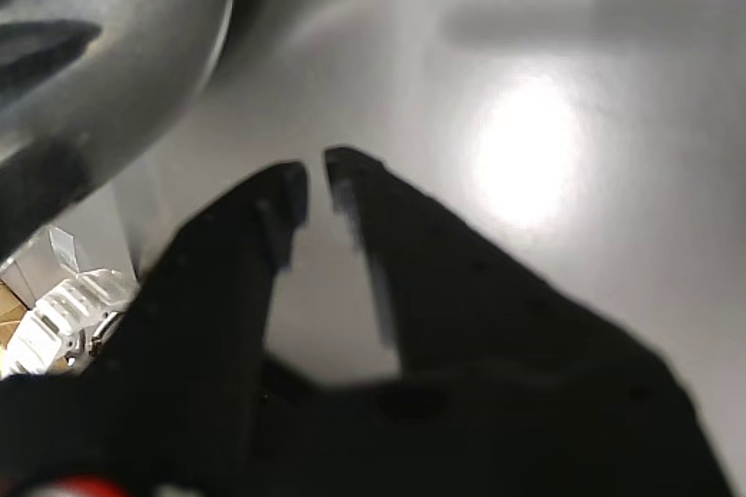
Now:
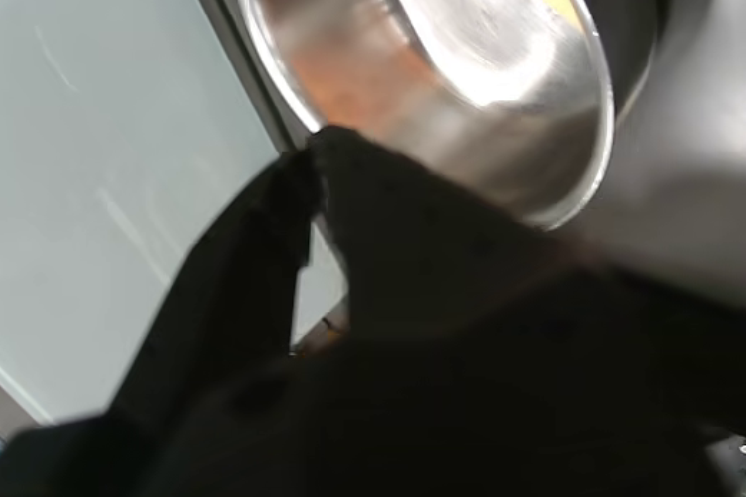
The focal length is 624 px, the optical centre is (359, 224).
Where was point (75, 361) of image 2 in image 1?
out of view
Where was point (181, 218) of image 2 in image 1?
out of view
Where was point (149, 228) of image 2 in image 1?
out of view
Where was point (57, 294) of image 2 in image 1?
out of view
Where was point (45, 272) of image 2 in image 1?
out of view
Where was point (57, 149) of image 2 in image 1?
out of view
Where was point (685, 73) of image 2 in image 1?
[292, 70]
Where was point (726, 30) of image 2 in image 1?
[377, 1]
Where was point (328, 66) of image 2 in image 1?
out of view
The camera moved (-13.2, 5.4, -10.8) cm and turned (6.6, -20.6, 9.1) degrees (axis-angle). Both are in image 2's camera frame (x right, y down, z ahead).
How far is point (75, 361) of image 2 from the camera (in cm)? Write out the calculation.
In image 1: out of view, so can't triangulate
Estimated depth ≈ 52.2 cm
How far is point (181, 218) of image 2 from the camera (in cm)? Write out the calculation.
In image 1: out of view, so can't triangulate
Estimated depth ≈ 56.7 cm
